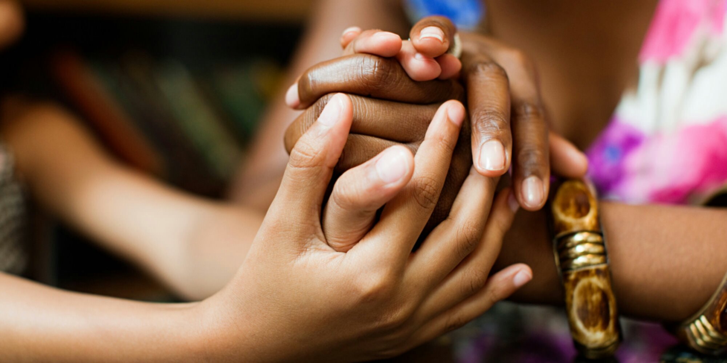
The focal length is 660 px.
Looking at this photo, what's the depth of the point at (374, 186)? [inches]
9.0 inches
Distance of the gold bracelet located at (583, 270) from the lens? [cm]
27.9 centimeters
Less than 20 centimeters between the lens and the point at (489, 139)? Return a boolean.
false
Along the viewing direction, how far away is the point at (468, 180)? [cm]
27.2 centimeters
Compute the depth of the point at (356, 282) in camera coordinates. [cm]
24.2 centimeters
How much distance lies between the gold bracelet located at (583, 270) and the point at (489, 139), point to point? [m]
0.072 meters
